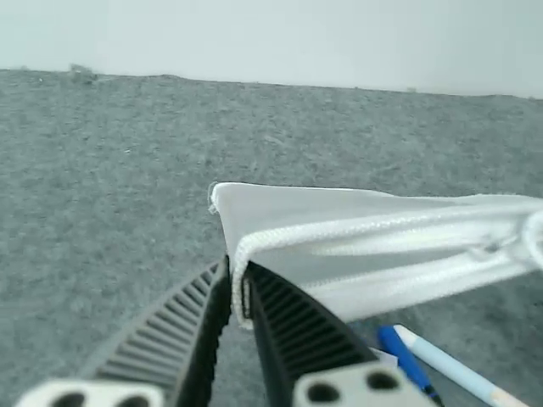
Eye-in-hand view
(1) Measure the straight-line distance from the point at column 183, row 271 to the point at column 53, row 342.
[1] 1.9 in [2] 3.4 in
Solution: 2
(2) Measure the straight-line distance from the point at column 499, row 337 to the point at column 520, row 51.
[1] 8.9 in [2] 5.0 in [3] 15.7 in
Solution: 3
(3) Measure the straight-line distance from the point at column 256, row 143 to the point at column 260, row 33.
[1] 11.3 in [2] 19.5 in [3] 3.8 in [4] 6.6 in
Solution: 4
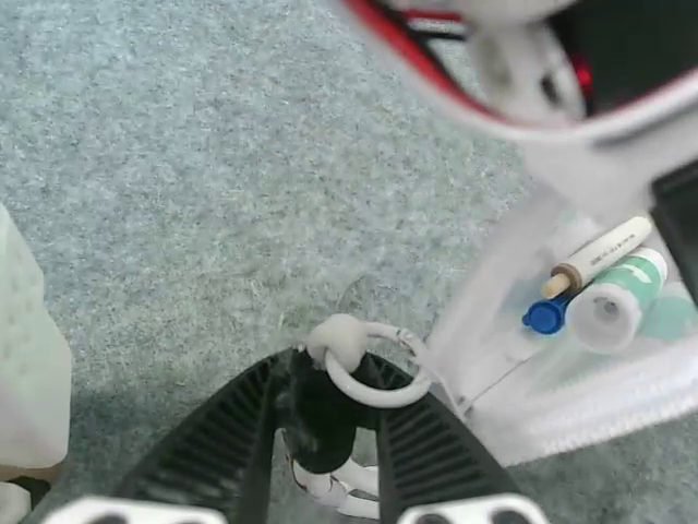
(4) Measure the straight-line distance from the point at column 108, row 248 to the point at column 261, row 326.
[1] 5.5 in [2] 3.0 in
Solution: 2
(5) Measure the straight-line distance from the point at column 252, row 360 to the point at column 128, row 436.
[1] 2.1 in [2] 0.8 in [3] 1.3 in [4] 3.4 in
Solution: 1
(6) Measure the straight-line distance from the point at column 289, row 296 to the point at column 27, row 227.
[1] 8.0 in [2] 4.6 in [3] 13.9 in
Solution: 2
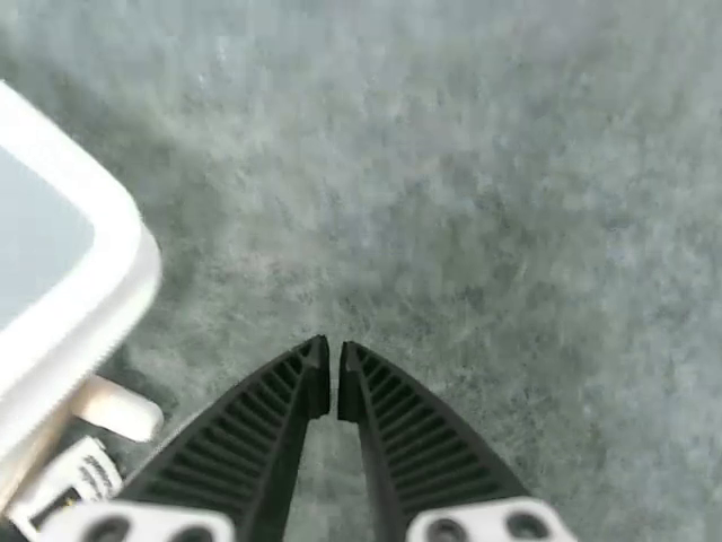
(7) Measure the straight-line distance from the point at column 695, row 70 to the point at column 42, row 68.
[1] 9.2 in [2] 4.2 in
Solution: 1
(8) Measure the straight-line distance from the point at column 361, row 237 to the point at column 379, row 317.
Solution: 1.1 in
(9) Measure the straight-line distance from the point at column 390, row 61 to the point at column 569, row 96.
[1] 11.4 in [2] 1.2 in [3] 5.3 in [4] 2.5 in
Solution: 4
